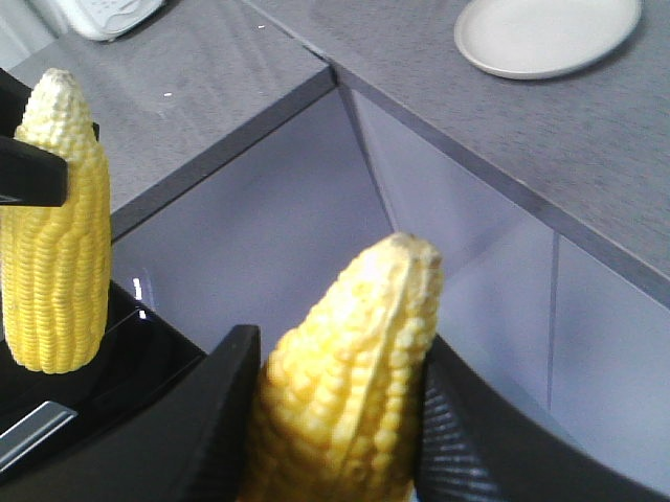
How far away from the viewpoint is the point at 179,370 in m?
0.981

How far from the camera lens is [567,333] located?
674 mm

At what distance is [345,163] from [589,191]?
1.516 ft

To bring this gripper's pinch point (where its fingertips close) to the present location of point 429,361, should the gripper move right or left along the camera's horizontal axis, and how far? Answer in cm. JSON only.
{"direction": "right", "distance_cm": 1.8}

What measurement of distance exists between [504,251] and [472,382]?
61.5 cm

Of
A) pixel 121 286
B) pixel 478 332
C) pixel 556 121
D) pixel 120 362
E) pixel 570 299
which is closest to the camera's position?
pixel 556 121

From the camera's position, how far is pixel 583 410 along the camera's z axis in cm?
81.9

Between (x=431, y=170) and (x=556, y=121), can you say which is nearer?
(x=556, y=121)

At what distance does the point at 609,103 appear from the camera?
0.536m

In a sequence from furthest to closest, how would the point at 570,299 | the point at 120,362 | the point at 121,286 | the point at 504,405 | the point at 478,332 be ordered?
the point at 478,332, the point at 120,362, the point at 121,286, the point at 570,299, the point at 504,405

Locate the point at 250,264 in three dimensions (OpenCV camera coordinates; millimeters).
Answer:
(-142, 50, 884)

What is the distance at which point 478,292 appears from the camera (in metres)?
0.877

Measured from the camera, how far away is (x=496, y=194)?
0.579 m

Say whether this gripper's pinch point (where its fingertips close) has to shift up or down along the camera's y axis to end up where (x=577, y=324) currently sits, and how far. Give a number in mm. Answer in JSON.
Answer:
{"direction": "down", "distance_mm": 80}

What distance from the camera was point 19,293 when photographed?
9.46 inches

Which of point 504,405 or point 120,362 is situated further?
point 120,362

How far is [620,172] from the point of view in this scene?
48.4 cm

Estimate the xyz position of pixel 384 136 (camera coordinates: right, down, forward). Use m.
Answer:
(0.076, -0.148, 0.776)

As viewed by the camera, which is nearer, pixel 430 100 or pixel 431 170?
pixel 430 100

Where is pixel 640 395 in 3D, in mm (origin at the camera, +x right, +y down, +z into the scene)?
(361, 190, 614)

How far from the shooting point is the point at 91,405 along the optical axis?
907mm

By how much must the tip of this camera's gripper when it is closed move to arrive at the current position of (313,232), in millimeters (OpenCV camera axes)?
(-37, -34, 810)

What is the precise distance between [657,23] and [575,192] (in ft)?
0.848

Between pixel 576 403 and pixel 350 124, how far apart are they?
572 millimetres

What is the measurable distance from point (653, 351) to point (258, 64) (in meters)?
0.644

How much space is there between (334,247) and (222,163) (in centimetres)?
32.3

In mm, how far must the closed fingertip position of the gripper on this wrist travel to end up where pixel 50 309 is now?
183
